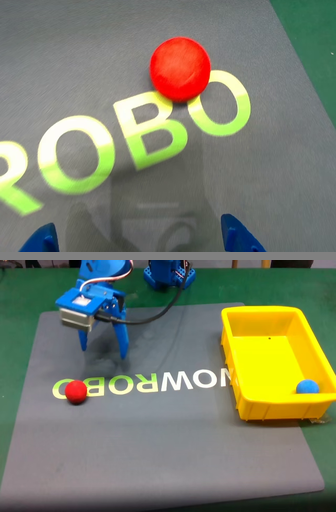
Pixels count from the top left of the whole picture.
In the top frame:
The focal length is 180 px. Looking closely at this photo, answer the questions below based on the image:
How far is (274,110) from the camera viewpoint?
15.4cm

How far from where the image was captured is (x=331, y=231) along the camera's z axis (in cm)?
13.9
